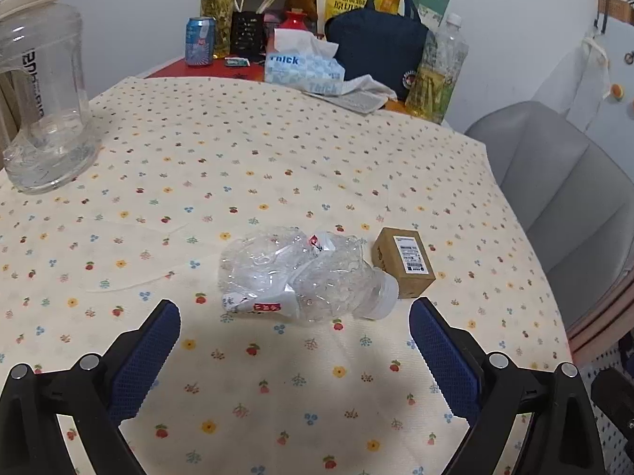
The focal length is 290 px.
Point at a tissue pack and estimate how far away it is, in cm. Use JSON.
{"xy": [312, 73], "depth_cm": 44.4}
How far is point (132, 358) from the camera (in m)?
0.069
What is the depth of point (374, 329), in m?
0.173
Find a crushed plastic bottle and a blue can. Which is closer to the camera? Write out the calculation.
Crushed plastic bottle: at (278, 271), depth: about 15.4 cm
Blue can: at (200, 28), depth: about 48.4 cm
Compare the depths: 15.4 < 48.4
Closer: crushed plastic bottle
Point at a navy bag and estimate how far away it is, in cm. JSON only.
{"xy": [383, 45], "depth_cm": 48.8}
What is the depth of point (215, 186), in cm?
25.3
